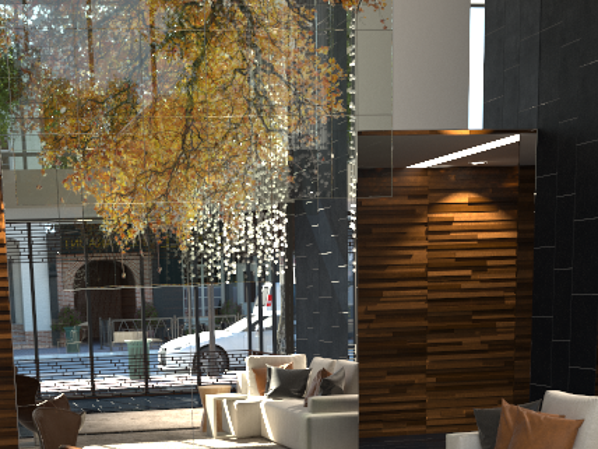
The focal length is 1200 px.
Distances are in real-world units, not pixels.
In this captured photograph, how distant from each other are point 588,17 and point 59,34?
3943 millimetres

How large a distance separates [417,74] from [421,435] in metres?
4.41

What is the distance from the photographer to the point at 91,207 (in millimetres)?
8630

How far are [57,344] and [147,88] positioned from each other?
207cm

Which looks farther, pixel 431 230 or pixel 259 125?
pixel 431 230

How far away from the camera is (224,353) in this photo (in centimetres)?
977

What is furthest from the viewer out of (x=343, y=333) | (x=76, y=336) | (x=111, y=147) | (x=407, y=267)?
(x=407, y=267)

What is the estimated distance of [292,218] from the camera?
9.98 m

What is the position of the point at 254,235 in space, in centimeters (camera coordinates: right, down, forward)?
(-32, 8, 895)

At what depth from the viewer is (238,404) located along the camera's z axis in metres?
9.78

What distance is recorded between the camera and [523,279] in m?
10.7

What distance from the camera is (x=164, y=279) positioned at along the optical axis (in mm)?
8746

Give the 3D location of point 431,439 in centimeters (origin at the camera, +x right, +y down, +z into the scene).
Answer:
(141, 222, 1277)

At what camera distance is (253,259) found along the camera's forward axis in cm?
893

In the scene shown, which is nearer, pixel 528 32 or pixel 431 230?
pixel 528 32

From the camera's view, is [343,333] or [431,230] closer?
[343,333]

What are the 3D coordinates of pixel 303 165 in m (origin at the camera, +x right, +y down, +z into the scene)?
(0.03, -0.39, 9.07)

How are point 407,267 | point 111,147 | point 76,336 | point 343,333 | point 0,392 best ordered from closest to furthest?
point 111,147 → point 76,336 → point 343,333 → point 0,392 → point 407,267

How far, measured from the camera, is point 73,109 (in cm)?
864

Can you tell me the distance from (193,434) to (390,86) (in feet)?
9.79

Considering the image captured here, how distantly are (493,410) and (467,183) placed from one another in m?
5.50

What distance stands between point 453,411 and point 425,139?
12.2 ft

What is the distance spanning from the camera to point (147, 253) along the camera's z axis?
8.72 metres
